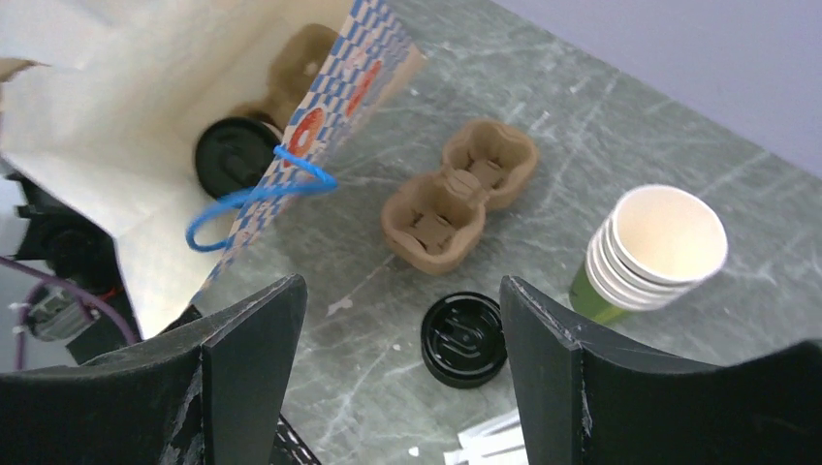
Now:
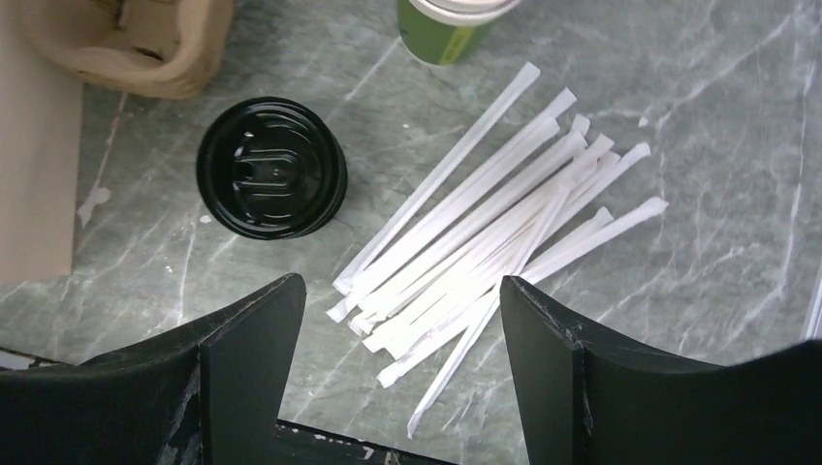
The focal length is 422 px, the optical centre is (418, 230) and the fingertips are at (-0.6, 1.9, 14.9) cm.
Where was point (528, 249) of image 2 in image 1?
out of view
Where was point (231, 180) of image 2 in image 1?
[436, 329]
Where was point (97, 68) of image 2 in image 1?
[406, 244]
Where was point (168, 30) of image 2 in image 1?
[437, 237]
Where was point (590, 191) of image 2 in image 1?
out of view
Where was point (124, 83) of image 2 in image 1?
[411, 255]
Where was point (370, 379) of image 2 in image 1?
out of view
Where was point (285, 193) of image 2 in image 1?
[465, 353]
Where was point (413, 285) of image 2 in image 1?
out of view
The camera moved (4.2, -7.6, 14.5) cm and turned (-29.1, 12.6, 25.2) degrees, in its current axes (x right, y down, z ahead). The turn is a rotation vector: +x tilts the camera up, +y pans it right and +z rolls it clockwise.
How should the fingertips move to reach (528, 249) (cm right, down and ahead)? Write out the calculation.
Same point in image 1: out of view, so can't triangulate
Depth: about 33.2 cm
Right of the camera = (x - centre x) * depth / focal length = (528 - 418) * 33.2 / 422 = 8.7 cm
Down from the camera = (y - centre y) * depth / focal length = (249 - 230) * 33.2 / 422 = 1.5 cm
Offset = (right, down, depth) - fingertips = (8.7, 1.5, 33.2) - (-0.6, 1.9, 14.9) = (9.3, -0.4, 18.3) cm
Would the fingertips close on that exact spot? no
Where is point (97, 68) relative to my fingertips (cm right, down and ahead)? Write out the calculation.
Same point in image 1: (406, 244)
Lens distortion: small
Corrected for the turn = (406, 244) rotated by (29.1, -12.6, -25.2) degrees = (261, 45)
Disparity in x = 261 - 97 = 164 px
Pixels from centre = 261 - 418 = -157 px
Depth = (focal length * move right - pixels from centre * move ahead) / disparity = (422 * 4.2 - (-157) * 14.5) / 164 = (1772.4 - (-2276.5)) / 164 = 4048.9 / 164 = 24.7 cm
Right of the camera: about -19.1 cm
Down from the camera: about -9.6 cm
Offset = (right, down, depth) - fingertips = (-19.1, -9.6, 24.7) - (-0.6, 1.9, 14.9) = (-18.5, -11.5, 9.8) cm
Would the fingertips close on that exact spot? no
